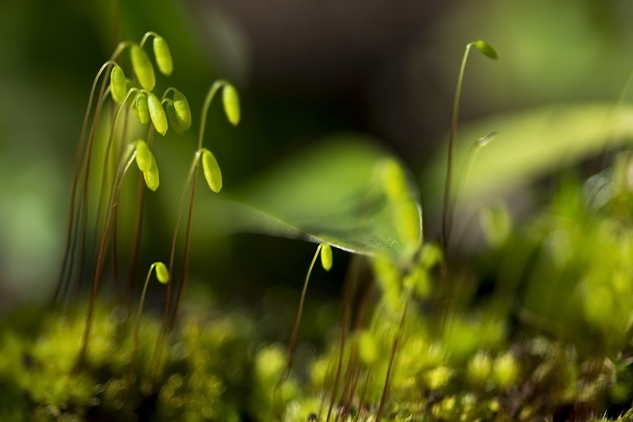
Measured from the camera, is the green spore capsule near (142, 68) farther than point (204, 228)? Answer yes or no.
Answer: no
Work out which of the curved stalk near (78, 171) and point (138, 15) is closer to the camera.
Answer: the curved stalk near (78, 171)
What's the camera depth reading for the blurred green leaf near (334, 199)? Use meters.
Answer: 0.060 m
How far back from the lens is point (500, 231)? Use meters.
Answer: 0.061 m
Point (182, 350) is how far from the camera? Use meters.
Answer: 0.053 m
